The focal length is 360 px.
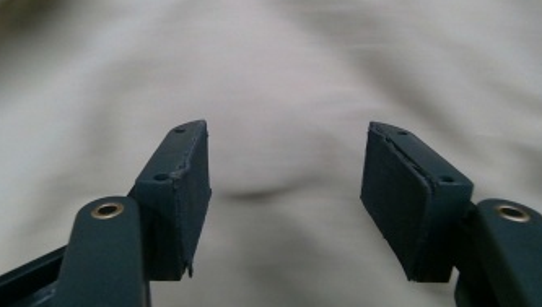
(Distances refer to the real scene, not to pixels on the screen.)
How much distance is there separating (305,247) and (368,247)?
0.091 ft

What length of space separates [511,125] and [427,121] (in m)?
0.042

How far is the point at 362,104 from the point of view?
195 mm

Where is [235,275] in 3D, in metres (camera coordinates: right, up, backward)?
(-0.015, -0.052, -0.152)

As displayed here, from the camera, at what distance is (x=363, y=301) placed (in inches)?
5.90

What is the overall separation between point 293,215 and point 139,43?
0.131m

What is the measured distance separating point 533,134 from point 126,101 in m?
0.212

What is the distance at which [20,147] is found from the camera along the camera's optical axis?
0.547 ft

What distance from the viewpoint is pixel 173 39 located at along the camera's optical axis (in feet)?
0.668

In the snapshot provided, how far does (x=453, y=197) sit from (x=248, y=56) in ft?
0.507

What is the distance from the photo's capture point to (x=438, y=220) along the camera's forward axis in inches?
3.04

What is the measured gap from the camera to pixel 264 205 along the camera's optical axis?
0.544 feet

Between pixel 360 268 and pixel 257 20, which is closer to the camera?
pixel 360 268

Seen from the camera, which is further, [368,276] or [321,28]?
[321,28]

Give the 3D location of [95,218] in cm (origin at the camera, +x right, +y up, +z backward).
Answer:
(-3.3, -1.2, -6.5)

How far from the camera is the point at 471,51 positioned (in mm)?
205

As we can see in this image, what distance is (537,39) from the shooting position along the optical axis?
21.4cm

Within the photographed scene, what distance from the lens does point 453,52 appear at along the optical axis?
0.668ft

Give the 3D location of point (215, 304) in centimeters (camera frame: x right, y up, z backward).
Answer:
(-2.3, -6.2, -14.7)

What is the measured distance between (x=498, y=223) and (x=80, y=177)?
16.6 centimetres
